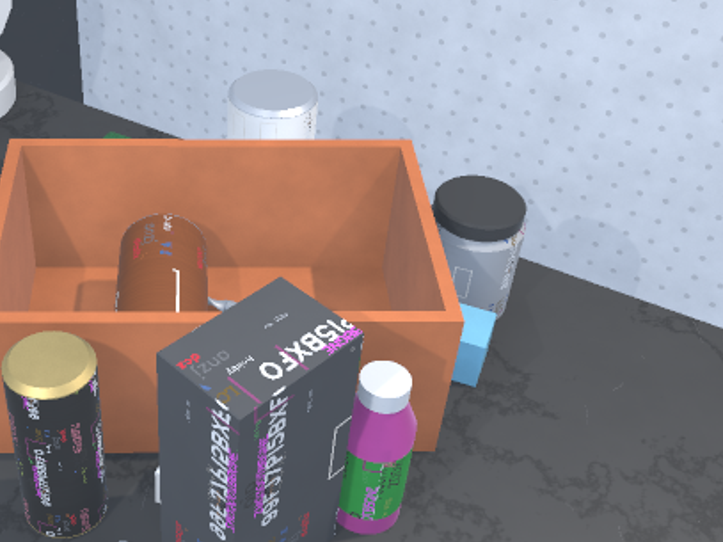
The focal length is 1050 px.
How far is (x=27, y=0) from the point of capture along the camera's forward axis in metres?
2.635

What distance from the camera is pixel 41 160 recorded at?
29.88 inches

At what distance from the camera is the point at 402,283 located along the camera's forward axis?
2.585ft

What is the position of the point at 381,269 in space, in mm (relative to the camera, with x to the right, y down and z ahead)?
(15, -1, 867)

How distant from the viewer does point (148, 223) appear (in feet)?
2.502

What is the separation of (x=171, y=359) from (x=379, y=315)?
0.167 metres

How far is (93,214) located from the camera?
79.6cm

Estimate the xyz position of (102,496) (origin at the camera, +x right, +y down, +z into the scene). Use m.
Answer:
(-0.159, 0.140, 0.636)

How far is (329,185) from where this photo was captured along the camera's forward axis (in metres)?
0.808

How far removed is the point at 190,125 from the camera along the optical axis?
1.362 meters

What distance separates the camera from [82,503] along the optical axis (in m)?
0.619

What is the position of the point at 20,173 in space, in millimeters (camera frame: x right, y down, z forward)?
(-248, -72, 745)

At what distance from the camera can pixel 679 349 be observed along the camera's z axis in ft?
2.741

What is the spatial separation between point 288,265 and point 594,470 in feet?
0.923
